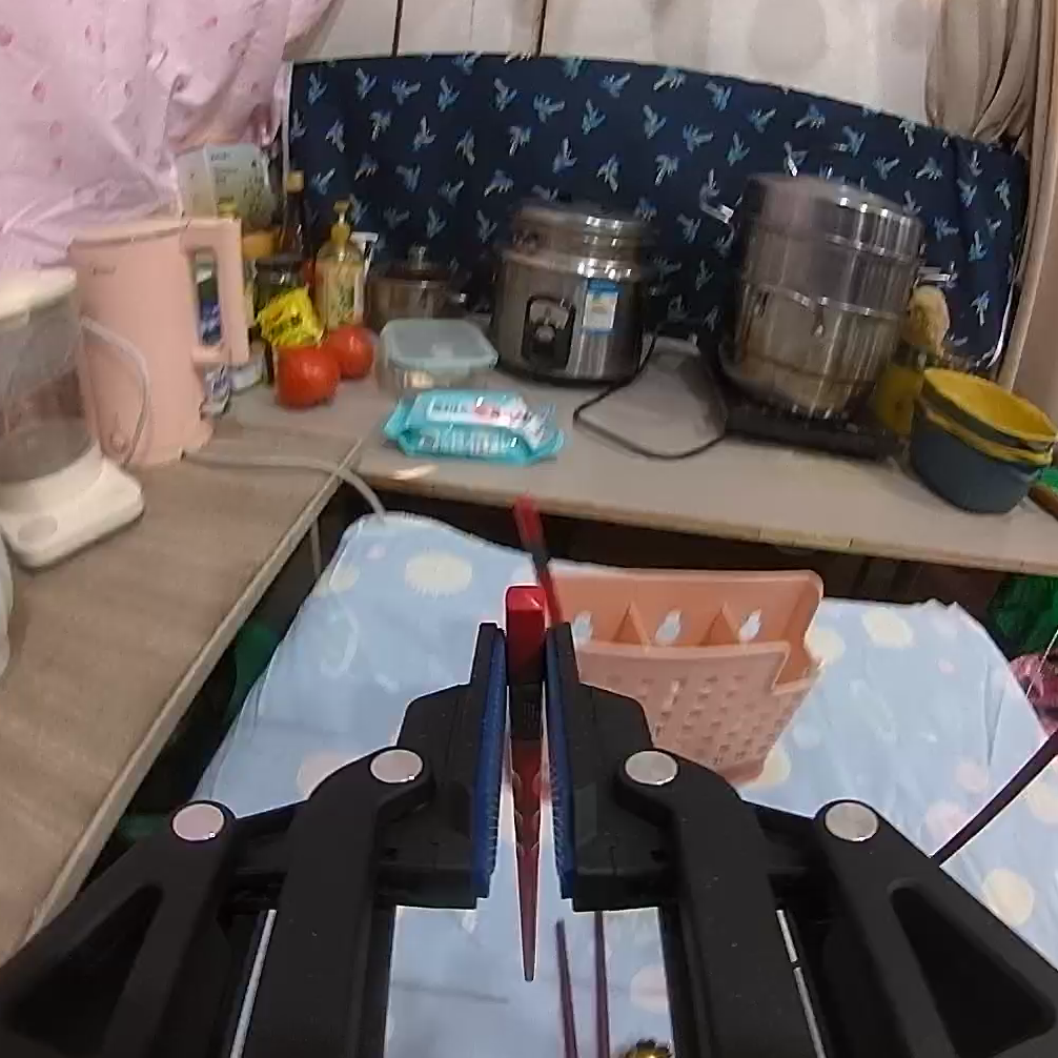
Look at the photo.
1. The rice cooker less wide than 28 cm? Write 1 for yes and 0 for no.
1
2. What depth would a depth sensor at the camera report for the blender? Use centimeters.
38.7
3. Work out which of the dish rack at (718, 665) and the blue dotted cloth at (917, 717) is closer to the camera.
dish rack
4. Find the distance between the rice cooker and the camera. Use centimeters.
86.7
5. Camera distance of the pink kettle? Use centimeters.
50.8
